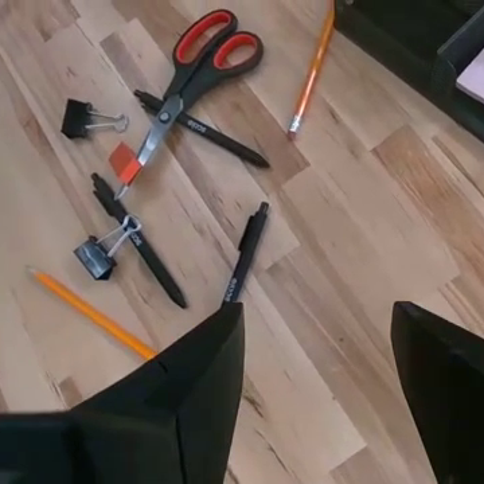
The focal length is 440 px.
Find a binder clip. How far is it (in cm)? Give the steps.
Pixel: (79, 114)
Edges: (65, 118), (126, 130)
Size in the image = sqrt((126 - 65)^2 + (130 - 118)^2) = 62 px
Physical size: about 5.3 cm
Depth = focal length * physical size / size in the image = 440 * 5.3 / 62 = 37.6 cm
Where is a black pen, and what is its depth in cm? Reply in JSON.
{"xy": [250, 241], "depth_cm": 33.6}
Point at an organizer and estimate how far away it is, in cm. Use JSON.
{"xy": [426, 35], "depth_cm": 32.8}
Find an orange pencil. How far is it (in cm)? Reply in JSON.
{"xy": [101, 320], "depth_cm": 34.0}
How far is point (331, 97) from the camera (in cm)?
36.0
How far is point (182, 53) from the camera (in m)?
0.386
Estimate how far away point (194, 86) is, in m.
0.371
